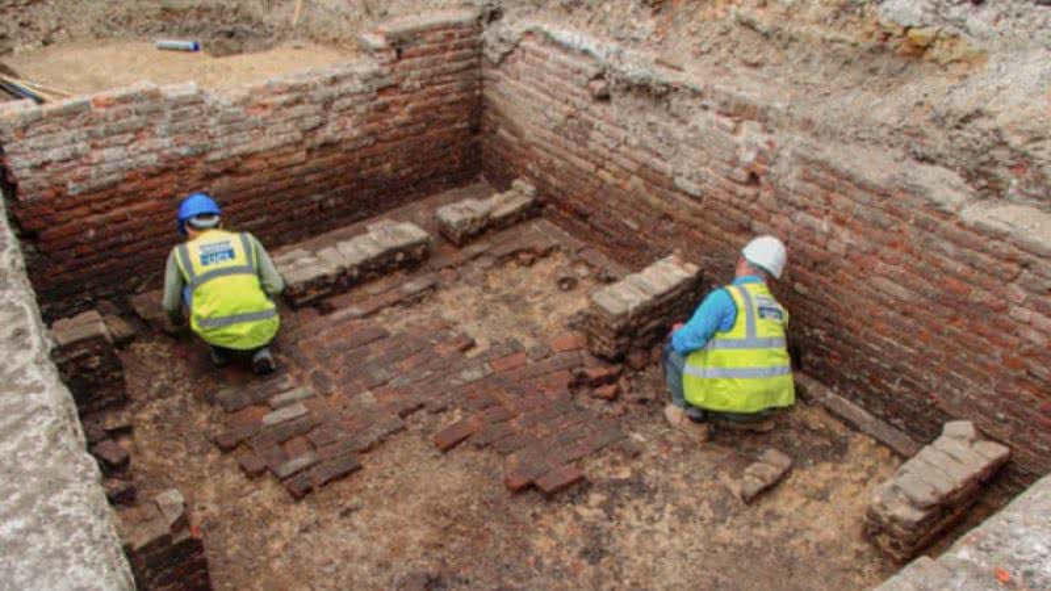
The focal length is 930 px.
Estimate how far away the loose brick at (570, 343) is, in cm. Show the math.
Edge pixels: (550, 344), (586, 339)
Physical size ≈ 23.8 cm
Size in pixels = sqrt((586 - 550)^2 + (344 - 339)^2) = 36 px
Depth = focal length * physical size / size in pixels = 930 * 23.8 / 36 = 614.8 cm
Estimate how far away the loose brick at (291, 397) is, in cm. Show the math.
Edge pixels: (268, 404), (314, 389)
Physical size ≈ 29.4 cm
Size in pixels = sqrt((314 - 268)^2 + (404 - 389)^2) = 48 px
Depth = focal length * physical size / size in pixels = 930 * 29.4 / 48 = 569.6 cm
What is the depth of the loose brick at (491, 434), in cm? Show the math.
Edge pixels: (472, 442), (513, 425)
Physical size ≈ 26.1 cm
Size in pixels = sqrt((513 - 472)^2 + (442 - 425)^2) = 44 px
Depth = focal length * physical size / size in pixels = 930 * 26.1 / 44 = 551.7 cm
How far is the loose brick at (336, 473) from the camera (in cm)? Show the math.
Edge pixels: (311, 478), (358, 460)
Physical size ≈ 28.2 cm
Size in pixels = sqrt((358 - 311)^2 + (478 - 460)^2) = 50 px
Depth = focal length * physical size / size in pixels = 930 * 28.2 / 50 = 524.5 cm
